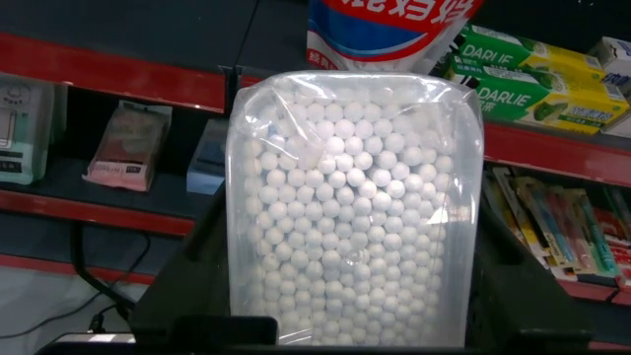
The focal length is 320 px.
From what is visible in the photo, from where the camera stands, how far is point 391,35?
0.860ft

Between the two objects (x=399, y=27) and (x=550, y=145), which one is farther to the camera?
(x=550, y=145)

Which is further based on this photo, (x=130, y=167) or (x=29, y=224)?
(x=29, y=224)

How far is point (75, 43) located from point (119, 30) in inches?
1.58

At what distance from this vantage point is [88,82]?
1.016ft

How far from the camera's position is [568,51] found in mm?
354

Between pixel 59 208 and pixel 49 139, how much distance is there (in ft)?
0.504

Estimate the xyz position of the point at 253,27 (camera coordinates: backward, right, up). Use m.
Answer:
(-0.341, -0.062, 0.162)

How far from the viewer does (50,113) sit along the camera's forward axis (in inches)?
26.58

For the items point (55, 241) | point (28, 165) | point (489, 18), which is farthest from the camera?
point (55, 241)

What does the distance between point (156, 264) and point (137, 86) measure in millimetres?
850

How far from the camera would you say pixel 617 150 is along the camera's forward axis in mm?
340

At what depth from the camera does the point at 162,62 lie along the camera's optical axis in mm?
300

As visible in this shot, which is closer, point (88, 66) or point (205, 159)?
point (88, 66)

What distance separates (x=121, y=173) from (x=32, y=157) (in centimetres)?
16.8

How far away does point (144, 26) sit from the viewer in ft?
1.040

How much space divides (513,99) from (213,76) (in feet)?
0.952

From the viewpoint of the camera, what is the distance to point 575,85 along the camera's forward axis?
318mm

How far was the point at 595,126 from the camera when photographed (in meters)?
0.335

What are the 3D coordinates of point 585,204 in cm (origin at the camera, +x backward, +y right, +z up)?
(-83.0, 70.9, -6.4)

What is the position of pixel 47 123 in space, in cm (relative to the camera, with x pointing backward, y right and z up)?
(-67.1, -55.0, 11.7)

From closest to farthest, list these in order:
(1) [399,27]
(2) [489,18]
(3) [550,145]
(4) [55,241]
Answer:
(1) [399,27] < (3) [550,145] < (2) [489,18] < (4) [55,241]

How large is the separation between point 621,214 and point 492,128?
2.737 feet
